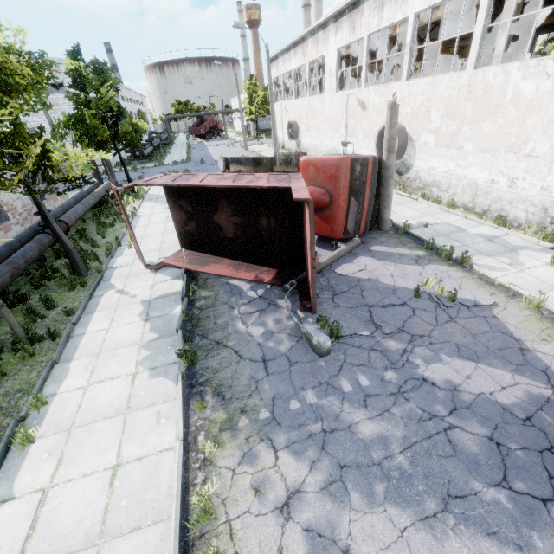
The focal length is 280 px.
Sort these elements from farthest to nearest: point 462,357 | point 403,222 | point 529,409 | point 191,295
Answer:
point 403,222, point 191,295, point 462,357, point 529,409

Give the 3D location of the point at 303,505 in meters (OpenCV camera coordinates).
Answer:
(0.37, 3.25, 3.93)

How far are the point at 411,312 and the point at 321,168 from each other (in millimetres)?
5598

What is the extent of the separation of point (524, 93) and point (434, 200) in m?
5.09

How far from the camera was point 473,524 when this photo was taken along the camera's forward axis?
3605mm

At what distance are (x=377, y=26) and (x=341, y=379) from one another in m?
19.4

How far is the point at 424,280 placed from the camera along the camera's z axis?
8.10m

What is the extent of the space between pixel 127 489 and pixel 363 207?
33.4 ft

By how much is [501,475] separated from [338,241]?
8475mm

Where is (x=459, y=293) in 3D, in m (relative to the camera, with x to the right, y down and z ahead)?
(5.02, 0.46, 7.63)

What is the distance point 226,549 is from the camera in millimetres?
3617

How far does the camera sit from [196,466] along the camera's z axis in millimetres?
4508

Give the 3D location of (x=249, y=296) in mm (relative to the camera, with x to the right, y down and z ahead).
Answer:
(-828, 592, 8414)

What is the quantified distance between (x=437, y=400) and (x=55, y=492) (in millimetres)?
6569

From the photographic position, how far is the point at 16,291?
914 centimetres

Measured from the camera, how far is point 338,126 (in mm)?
21953

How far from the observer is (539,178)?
31.7 feet

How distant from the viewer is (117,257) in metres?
11.7

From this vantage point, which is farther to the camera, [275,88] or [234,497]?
[275,88]

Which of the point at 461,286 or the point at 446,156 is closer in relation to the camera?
the point at 461,286

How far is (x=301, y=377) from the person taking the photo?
5777 mm

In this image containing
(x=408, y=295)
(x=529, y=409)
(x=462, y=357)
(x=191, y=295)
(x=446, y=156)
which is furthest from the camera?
(x=446, y=156)
